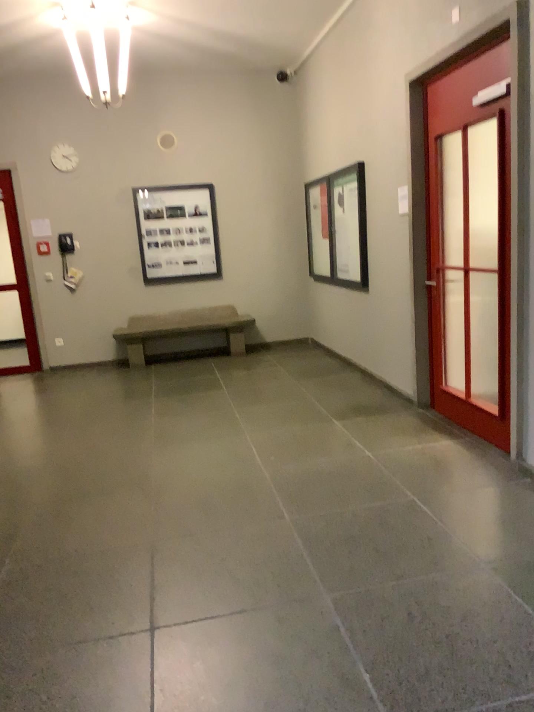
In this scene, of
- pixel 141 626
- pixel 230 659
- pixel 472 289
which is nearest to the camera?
pixel 230 659

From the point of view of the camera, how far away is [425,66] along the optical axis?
387 centimetres

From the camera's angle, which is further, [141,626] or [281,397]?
[281,397]

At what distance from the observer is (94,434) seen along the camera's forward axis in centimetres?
444

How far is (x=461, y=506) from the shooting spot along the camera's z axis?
2.90 meters

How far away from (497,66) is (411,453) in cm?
222

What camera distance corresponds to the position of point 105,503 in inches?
129

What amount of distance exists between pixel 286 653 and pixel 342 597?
358 mm

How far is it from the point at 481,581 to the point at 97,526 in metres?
1.85

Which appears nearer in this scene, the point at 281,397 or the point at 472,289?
the point at 472,289

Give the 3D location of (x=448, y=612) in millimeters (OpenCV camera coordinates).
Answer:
(666, 965, 2158)

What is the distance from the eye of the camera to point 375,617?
2160mm

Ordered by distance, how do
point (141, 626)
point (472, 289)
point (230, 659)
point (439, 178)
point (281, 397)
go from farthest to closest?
point (281, 397), point (439, 178), point (472, 289), point (141, 626), point (230, 659)

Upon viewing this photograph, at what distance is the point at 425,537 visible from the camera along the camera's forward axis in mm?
2666

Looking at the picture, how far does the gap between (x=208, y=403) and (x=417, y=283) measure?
1.96 m

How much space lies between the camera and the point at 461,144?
3.83 meters

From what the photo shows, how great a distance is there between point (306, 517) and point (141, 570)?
0.83 metres

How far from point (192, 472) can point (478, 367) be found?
196 cm

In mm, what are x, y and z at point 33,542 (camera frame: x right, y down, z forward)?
(-1151, 962, 2920)

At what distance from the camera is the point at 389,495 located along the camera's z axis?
10.1 feet

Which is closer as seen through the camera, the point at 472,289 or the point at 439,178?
the point at 472,289

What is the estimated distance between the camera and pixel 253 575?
249 cm

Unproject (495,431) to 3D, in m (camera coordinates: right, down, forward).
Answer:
(1.37, 0.50, 3.53)
